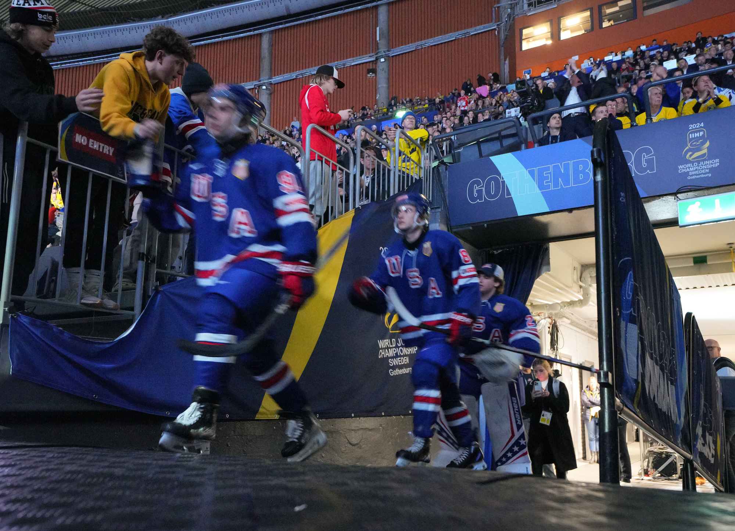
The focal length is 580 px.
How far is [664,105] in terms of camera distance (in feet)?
28.4

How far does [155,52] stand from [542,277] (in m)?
7.77

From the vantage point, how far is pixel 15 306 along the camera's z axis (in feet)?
8.89

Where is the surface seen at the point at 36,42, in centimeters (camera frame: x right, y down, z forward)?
(-168, -113, 294)

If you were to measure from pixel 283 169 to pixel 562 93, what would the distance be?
436 inches

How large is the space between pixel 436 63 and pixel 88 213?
764 inches

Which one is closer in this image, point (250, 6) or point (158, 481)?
point (158, 481)

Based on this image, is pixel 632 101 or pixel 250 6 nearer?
pixel 632 101

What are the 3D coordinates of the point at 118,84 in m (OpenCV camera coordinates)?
(-1.23, -0.89, 2.84)

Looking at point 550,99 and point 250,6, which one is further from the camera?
point 250,6

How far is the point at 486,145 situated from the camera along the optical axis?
8297 millimetres

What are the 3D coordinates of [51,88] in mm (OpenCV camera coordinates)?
(-1682, -942, 3074)

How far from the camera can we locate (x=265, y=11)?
72.4 ft

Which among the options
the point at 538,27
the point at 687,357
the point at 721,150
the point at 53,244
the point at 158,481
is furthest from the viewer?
the point at 538,27

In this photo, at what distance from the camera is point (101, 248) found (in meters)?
3.10

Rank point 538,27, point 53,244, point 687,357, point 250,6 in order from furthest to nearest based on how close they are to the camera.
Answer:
point 250,6, point 538,27, point 53,244, point 687,357

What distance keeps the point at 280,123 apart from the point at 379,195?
17.1 meters

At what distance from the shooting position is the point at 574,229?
7973 mm

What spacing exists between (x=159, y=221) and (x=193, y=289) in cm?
56

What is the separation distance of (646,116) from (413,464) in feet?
18.3

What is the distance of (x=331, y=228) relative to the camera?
169 inches

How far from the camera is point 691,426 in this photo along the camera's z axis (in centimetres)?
315

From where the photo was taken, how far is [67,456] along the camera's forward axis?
105 cm
